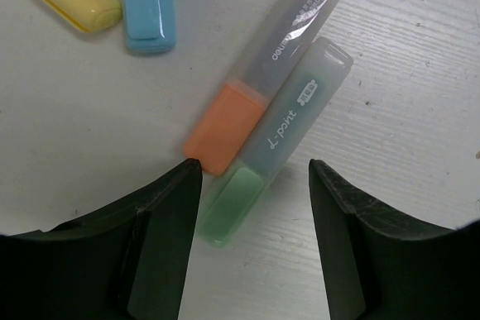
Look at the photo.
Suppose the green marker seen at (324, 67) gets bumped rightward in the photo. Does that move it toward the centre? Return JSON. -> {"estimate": "no"}
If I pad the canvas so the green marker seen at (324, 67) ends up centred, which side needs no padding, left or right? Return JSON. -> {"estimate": "left"}
